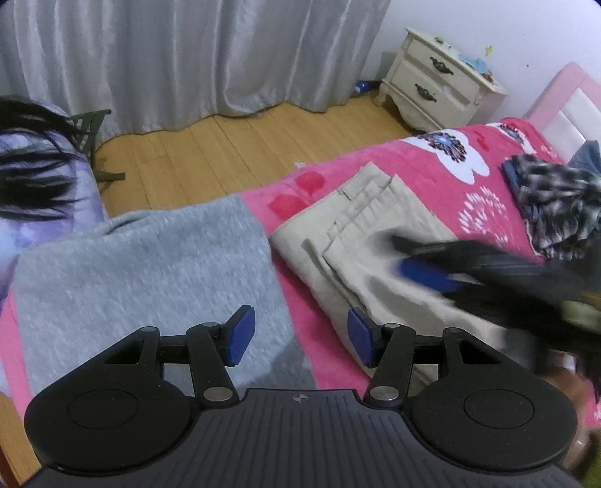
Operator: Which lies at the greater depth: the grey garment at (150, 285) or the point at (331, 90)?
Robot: Between the grey garment at (150, 285) and the point at (331, 90), the one lying at greater depth is the point at (331, 90).
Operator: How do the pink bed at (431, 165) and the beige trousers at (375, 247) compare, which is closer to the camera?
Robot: Of the two, the pink bed at (431, 165) and the beige trousers at (375, 247), the one nearest the camera is the beige trousers.
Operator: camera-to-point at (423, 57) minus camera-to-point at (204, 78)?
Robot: The difference in camera distance, the point at (423, 57) minus the point at (204, 78), is 16.8 cm.
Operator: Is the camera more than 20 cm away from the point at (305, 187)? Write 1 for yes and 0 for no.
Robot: 1
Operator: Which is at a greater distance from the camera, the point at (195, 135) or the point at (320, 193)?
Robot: In terms of distance to the camera, between the point at (195, 135) and the point at (320, 193) the larger belongs to the point at (195, 135).
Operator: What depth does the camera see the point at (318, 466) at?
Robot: The distance from the camera to the point at (318, 466) is 4.0 cm.
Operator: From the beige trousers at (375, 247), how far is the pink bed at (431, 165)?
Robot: The 3D distance between the beige trousers at (375, 247) and the pink bed at (431, 165) comes to 27.4 cm.
